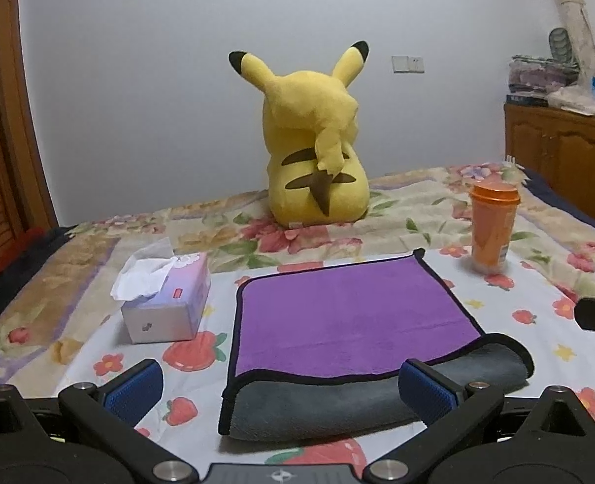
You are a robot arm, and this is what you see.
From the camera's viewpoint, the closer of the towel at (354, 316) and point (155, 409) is point (155, 409).
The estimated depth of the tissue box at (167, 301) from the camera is forty-two centimetres.
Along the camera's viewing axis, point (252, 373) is twenty-nine centimetres out.
